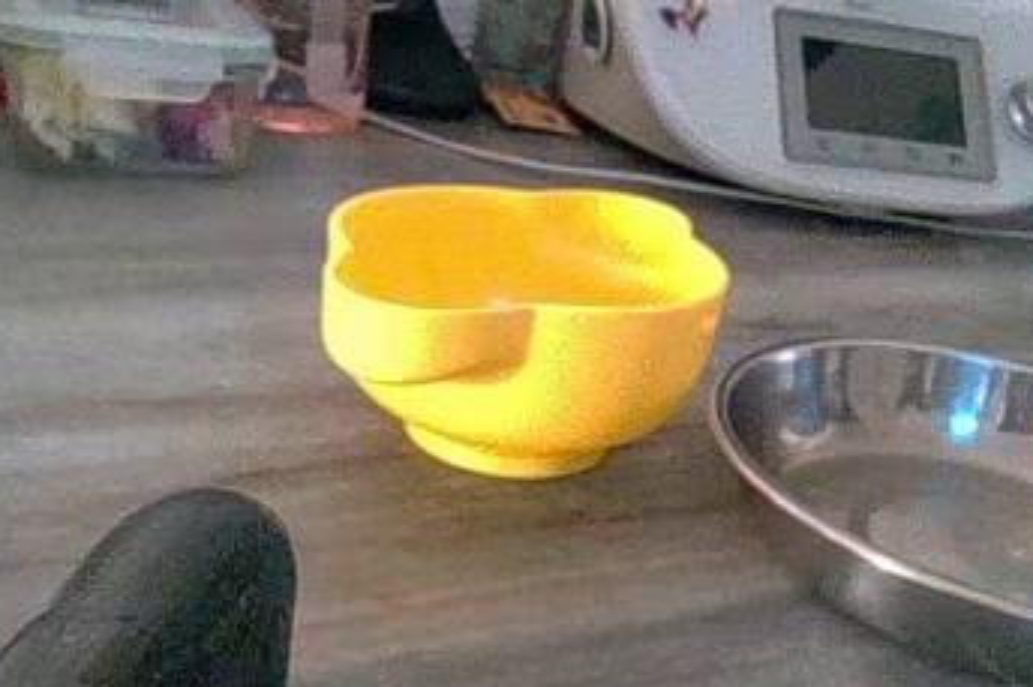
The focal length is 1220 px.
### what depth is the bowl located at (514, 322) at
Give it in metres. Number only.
0.28

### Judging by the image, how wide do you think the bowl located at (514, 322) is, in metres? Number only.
0.10

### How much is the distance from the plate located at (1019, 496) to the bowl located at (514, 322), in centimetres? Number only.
16

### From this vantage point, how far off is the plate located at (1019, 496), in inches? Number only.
14

